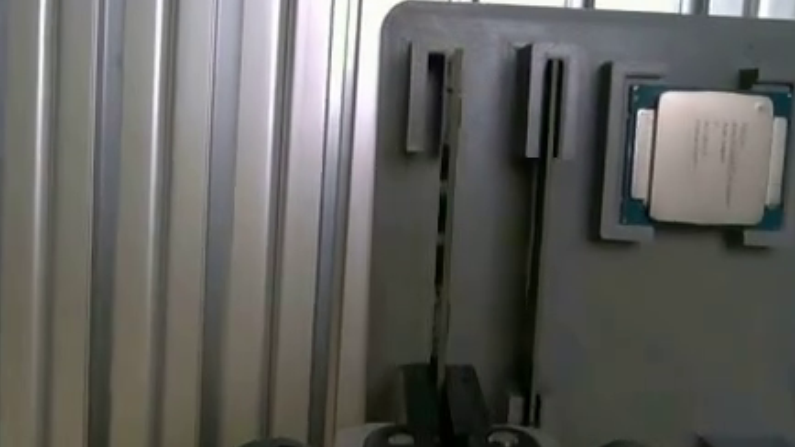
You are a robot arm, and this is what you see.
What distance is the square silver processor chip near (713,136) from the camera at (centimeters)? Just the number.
22.8
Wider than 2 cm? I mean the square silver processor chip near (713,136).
yes
